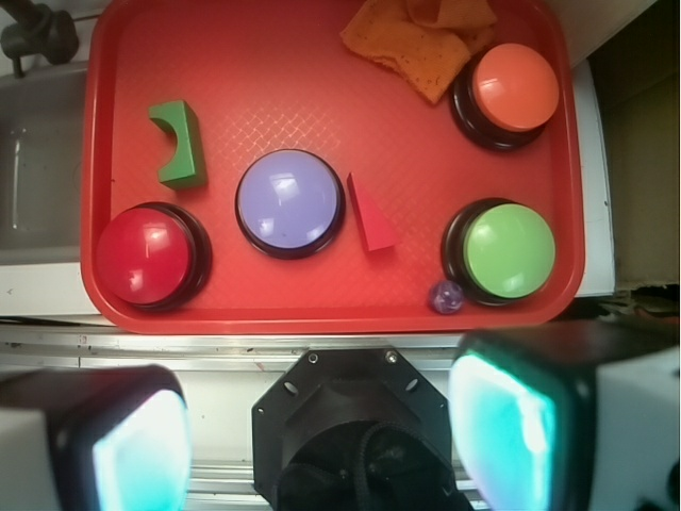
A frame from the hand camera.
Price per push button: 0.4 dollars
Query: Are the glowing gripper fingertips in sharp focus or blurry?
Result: Blurry and out of focus.
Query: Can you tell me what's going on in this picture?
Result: A robot gripper with glowing fingertips is over a red tray holding four colourful push buttons, a couple of toy blocks, a small purple ball and an orange cloth.
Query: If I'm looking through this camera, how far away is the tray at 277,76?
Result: about 28.6 centimeters
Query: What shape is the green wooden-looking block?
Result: It's a rectangular block with a semicircular cut-out in one side, like a little arch.
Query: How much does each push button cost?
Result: 0.4 dollars
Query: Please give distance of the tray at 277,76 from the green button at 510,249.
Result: about 22.9 centimeters
